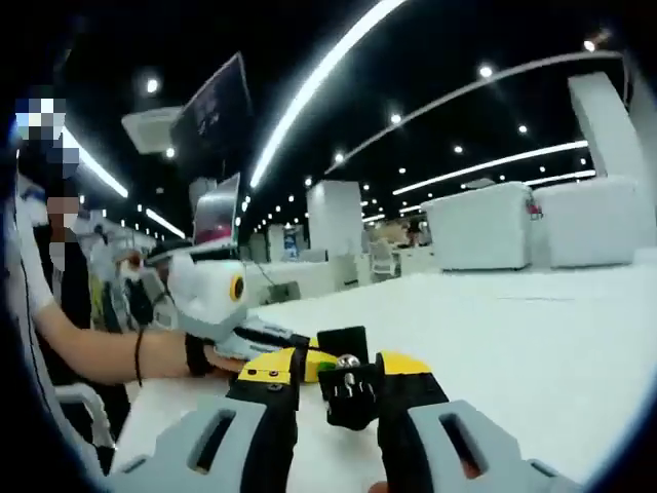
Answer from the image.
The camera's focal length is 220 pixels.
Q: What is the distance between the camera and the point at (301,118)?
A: 294.3 centimeters.
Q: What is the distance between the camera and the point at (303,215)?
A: 544.0 centimeters.
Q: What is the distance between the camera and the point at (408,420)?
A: 4.6 centimeters.
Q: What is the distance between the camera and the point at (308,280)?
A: 213.9 centimeters.
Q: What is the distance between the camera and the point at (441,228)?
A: 76.7 centimeters.
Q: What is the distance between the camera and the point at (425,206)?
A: 80.5 centimeters.
